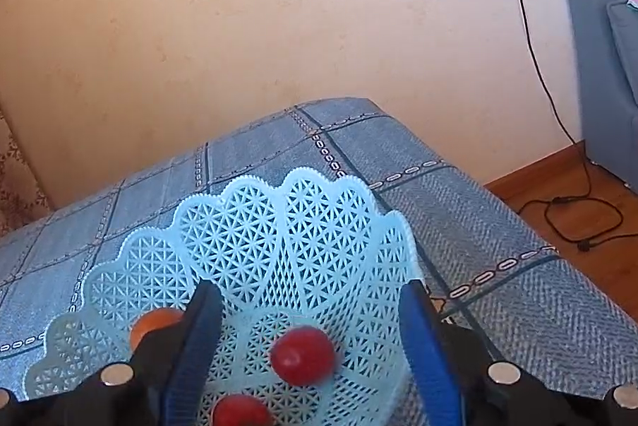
Tell me if the red tomato at (301, 355) would slide into a 2in opening without touching the sides. (Y/N)
Y
Depth estimate for the red tomato at (301, 355), please. Answer in inches.
7.2
What's the distance from my viewpoint to the pale blue lattice basket in inches?
9.6
Give the 3D distance separating the pale blue lattice basket at (309, 250) and the red tomato at (301, 355). Answer in inches.
2.9
